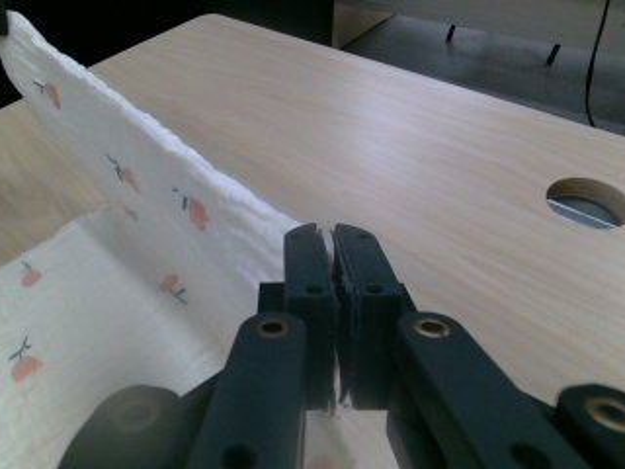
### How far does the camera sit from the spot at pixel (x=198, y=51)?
It's about 52.2 cm away.

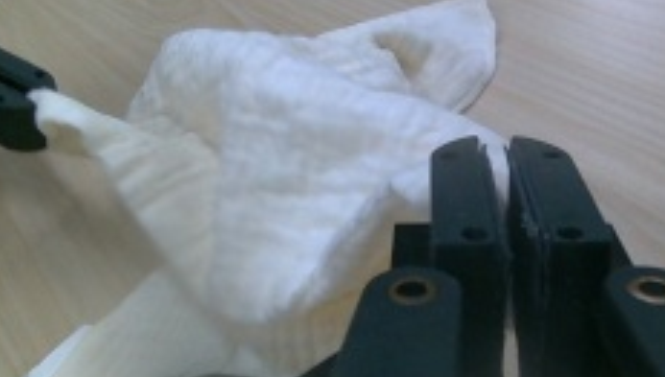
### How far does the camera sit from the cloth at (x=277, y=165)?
It's about 18.2 cm away.

